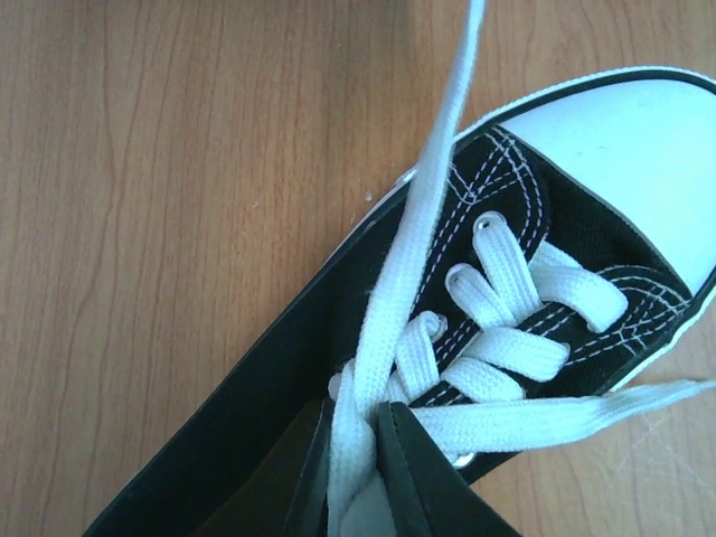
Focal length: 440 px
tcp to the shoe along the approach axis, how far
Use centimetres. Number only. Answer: 3.3
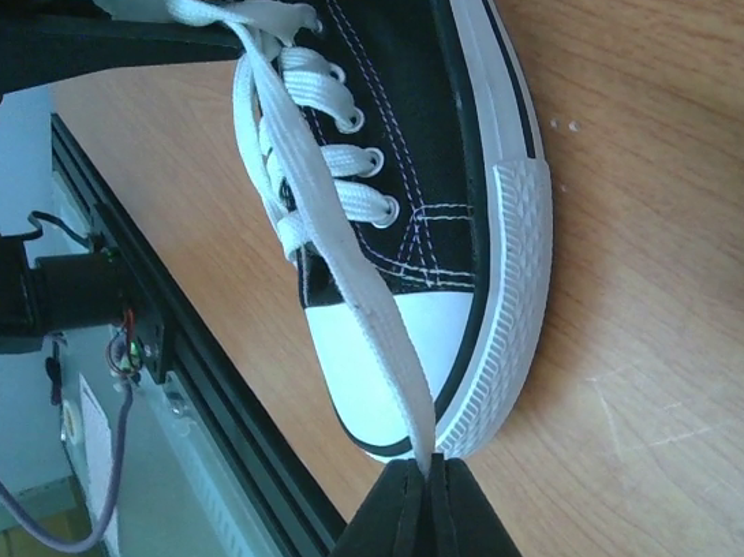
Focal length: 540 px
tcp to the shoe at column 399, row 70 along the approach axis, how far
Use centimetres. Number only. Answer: 9.1
